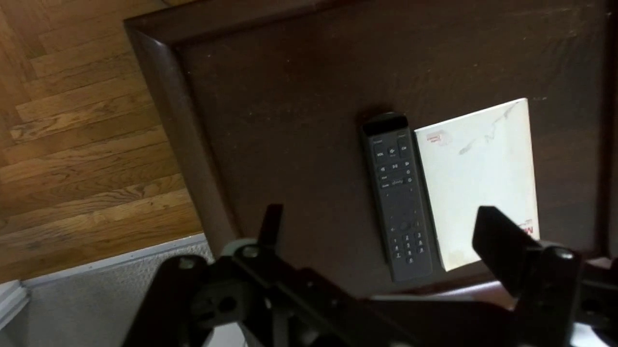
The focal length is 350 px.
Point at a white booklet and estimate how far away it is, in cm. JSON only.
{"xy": [475, 147], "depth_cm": 40.0}
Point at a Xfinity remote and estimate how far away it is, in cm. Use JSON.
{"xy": [396, 171], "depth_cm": 36.8}
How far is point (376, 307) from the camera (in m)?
0.090
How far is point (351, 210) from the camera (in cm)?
43.0
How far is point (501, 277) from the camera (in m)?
0.137
